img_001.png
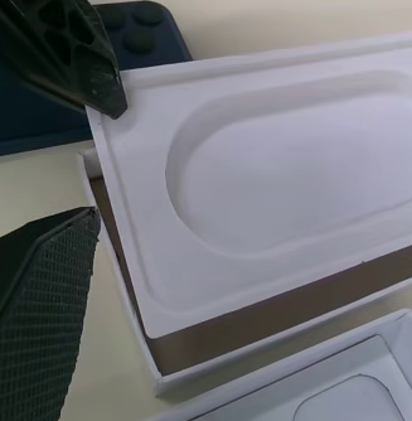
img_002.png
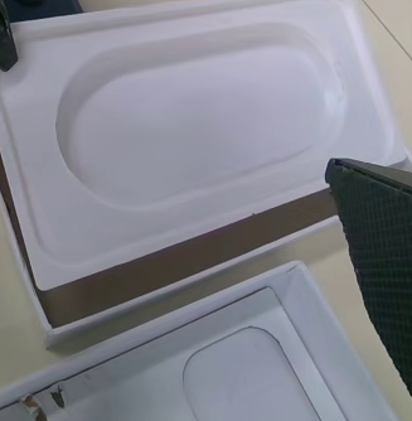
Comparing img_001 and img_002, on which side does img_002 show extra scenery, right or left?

right

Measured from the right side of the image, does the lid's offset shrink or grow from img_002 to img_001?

shrink

